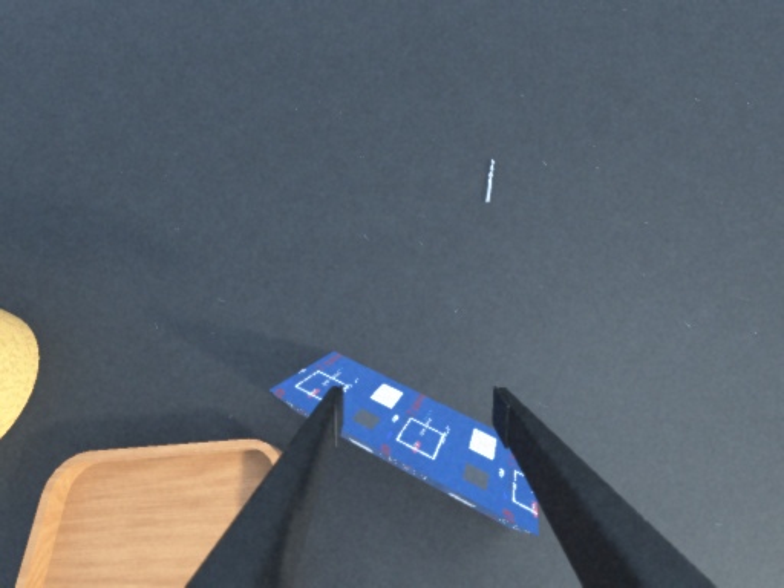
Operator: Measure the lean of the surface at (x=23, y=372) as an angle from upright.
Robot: 1 degree
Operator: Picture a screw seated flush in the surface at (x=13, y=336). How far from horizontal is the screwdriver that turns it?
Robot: 2 degrees
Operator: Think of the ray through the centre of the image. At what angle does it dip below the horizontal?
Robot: 63 degrees
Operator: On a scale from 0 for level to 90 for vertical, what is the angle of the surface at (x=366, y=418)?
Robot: 52 degrees
